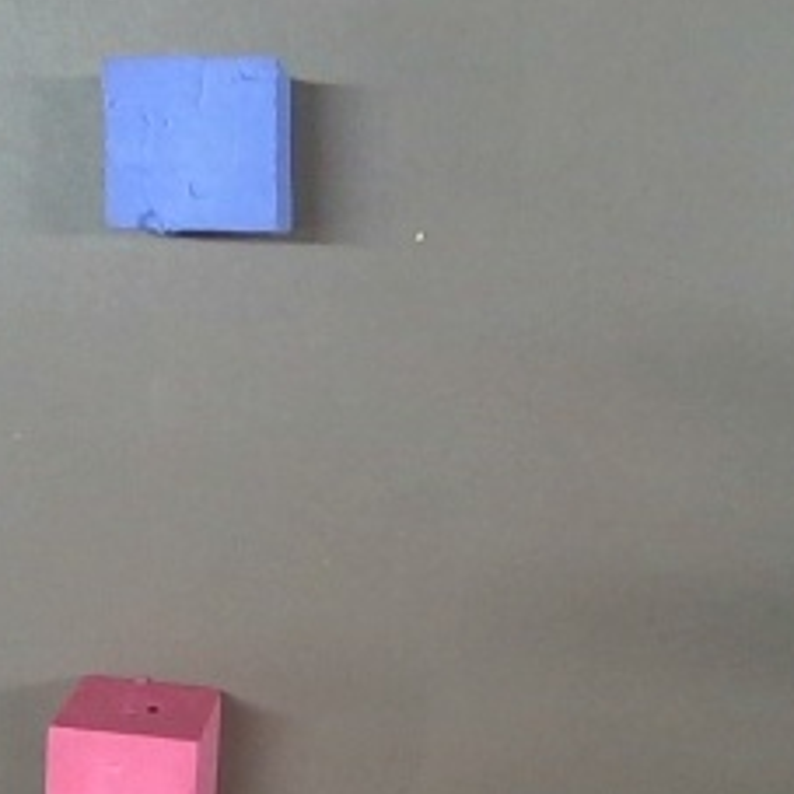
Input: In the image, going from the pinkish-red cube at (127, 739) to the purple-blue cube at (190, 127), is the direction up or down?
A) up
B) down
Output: A
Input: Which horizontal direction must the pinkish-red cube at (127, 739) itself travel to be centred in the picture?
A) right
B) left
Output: A
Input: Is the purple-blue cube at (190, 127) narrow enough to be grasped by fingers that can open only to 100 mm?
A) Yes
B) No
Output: A
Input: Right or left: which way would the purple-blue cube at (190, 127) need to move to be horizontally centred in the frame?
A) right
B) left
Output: A
